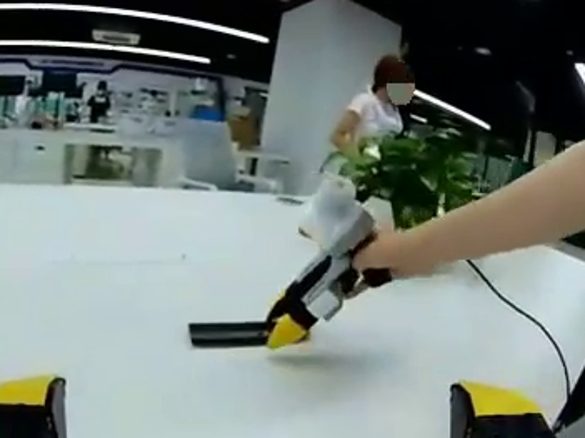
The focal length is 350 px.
Prompt: What's the z-distance of the spot at (x=507, y=214) from the camera, in feet? Format: JSON
Response: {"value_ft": 1}

Prompt: Depth of the spot at (x=335, y=77) from the viewer, in feet? Format: JSON
Response: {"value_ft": 10}

Prompt: Find the distance between the spot at (x=122, y=60) and the spot at (x=335, y=77). Use feet. Format: JSON
Response: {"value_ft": 10}

Prompt: depth of the spot at (x=435, y=313)
Use feet. Format: JSON
Response: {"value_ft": 2}

Prompt: Taking the spot at (x=22, y=177) as the closer one, how much farther is the spot at (x=130, y=69), in feet? Format: JSON
Response: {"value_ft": 7}

Prompt: Can you tell how far the spot at (x=122, y=60) is from the camera, in feet? Format: JSON
Response: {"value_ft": 13}

